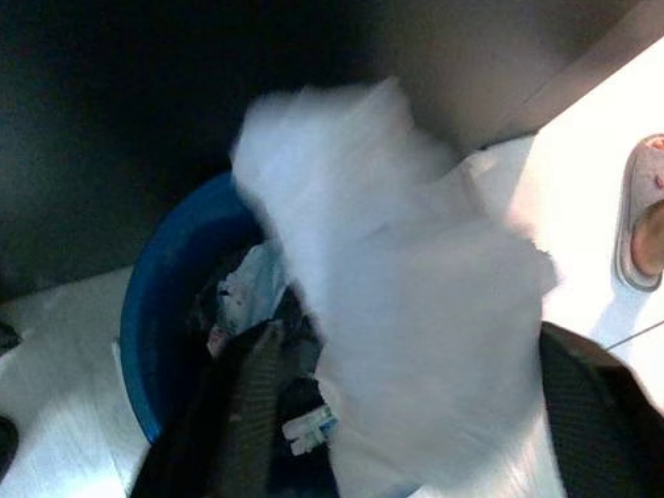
Question: distance camera the blurred white wrapper located at (388, 300)
Answer in cm.
Answer: Approximately 10.4 centimetres.

Question: How far from point (63, 396) is the blurred white wrapper located at (388, 300) in cm?
Answer: Approximately 63.8 centimetres.

Question: From this vantage point, how far off is point (253, 252) in cm?
Answer: Approximately 50.0 centimetres.

Question: Could you check if point (63, 396) is closer to the camera than 27 centimetres? True or false?
Answer: False.

